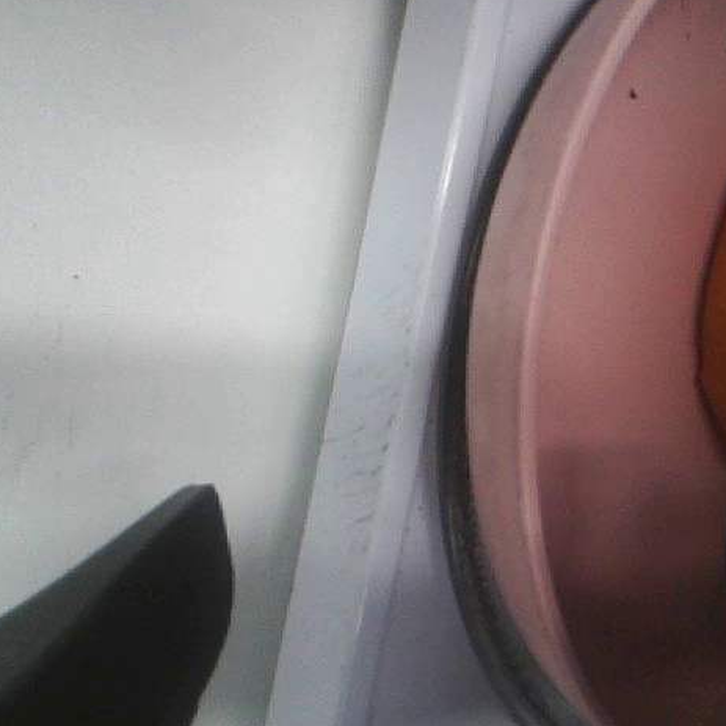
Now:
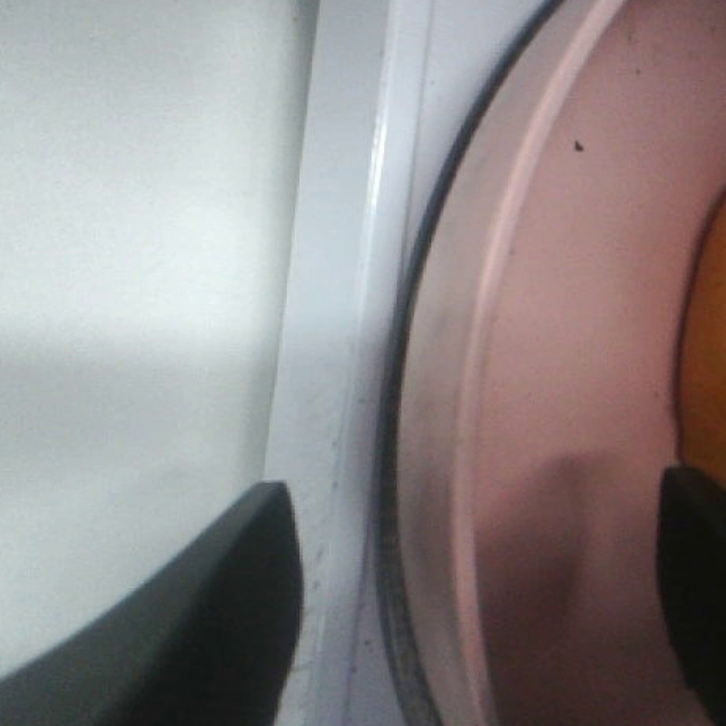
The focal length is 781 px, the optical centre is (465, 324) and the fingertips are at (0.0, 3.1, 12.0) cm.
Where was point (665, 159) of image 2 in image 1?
[706, 115]
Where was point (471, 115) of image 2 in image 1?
[546, 54]
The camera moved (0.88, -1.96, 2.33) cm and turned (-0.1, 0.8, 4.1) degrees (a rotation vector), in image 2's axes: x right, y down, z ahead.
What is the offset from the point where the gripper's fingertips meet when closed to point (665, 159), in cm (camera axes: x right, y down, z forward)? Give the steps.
In image 1: (706, 115)
Lens distortion: small
Corrected for the turn = (706, 115) rotated by (0.1, -0.8, -4.1) degrees = (679, 98)
Disparity in y = 98 - 159 = -61 px
Pixels from centre = 98 - 324 = -226 px
Depth = (focal length · move down - pixels from centre · move ahead) / disparity = (781 · (-1.96) - (-226) · 2.33) / (-61) = (-1530.76 - (-526.58)) / (-61) = -1004.18 / (-61) = 16.5 cm
Right of the camera = (x - centre x) · depth / focal length = (665 - 465) · 16.5 / 781 = 4.2 cm
Down from the camera = (y - centre y) · depth / focal length = (159 - 324) · 16.5 / 781 = -3.5 cm
From the fingertips = (right, down, depth) - fingertips = (4.2, -3.5, 16.5) - (0.0, 3.1, 12.0) = (4.2, -6.6, 4.5) cm
Would closing now pinch that exact spot? no
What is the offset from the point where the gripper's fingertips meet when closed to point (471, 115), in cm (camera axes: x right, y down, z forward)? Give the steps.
In image 1: (546, 54)
Lens distortion: small
Corrected for the turn = (546, 54) rotated by (0.1, -0.8, -4.1) degrees = (516, 48)
Disparity in y = 48 - 115 = -67 px
Pixels from centre = 48 - 324 = -276 px
Depth = (focal length · move down - pixels from centre · move ahead) / disparity = (781 · (-1.96) - (-276) · 2.33) / (-67) = (-1530.76 - (-643.08)) / (-67) = -887.68 / (-67) = 13.2 cm
Right of the camera = (x - centre x) · depth / focal length = (471 - 465) · 13.2 / 781 = 0.1 cm
Down from the camera = (y - centre y) · depth / focal length = (115 - 324) · 13.2 / 781 = -3.5 cm
From the fingertips = (right, down, depth) - fingertips = (0.1, -3.5, 13.2) - (0.0, 3.1, 12.0) = (0.1, -6.6, 1.2) cm
Would closing now pinch that exact spot? no
